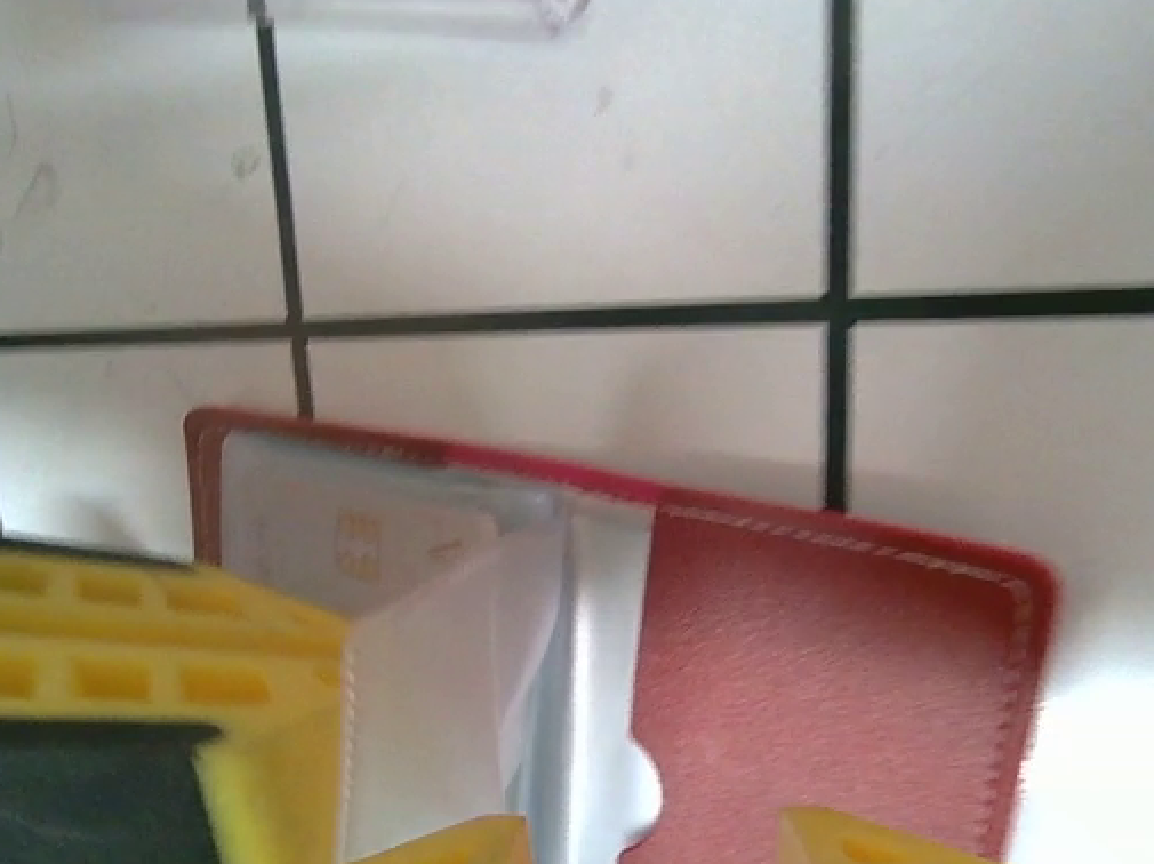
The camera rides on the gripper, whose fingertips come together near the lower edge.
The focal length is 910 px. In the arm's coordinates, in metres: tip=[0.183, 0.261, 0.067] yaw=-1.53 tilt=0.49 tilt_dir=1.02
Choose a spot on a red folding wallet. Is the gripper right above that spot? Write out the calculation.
Red folding wallet: pixel (816, 728)
Going straight down, the gripper lands at: (787, 686)
Error right in the image ≈ 0.005 m
Error up in the image ≈ -0.006 m
Image right, in the arm's axes = (cos(yaw), sin(yaw)) = (cos(-1.53), sin(-1.53)) = (0.041, -0.999)
Image up, in the arm's axes = (-sin(yaw), cos(yaw)) = (0.999, 0.041)
Move = error right × image right + error up × image up = 0.005 × (0.041, -0.999) + (-0.006) × (0.999, 0.041) = (-0.006, -0.005) m
New position = tip + move = (0.183, 0.261) + (-0.006, -0.005) = (0.177, 0.256) m
Length of the move = √((-0.006)² + (-0.005)²) = 0.008 m
Lined up (within 0.02 m)? 0.008 < 0.02, so yes
